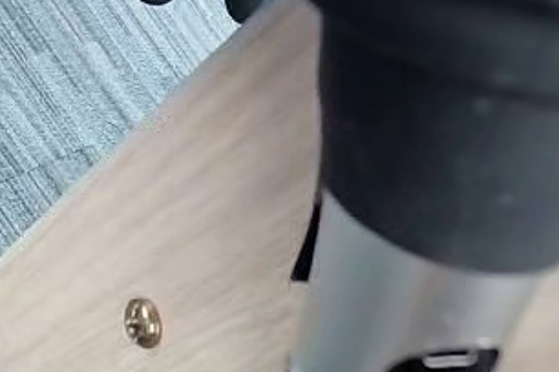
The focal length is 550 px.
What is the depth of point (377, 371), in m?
0.073
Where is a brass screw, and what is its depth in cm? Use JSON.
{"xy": [141, 318], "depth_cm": 11.7}
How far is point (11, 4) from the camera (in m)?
0.924
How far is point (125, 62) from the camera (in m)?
1.036
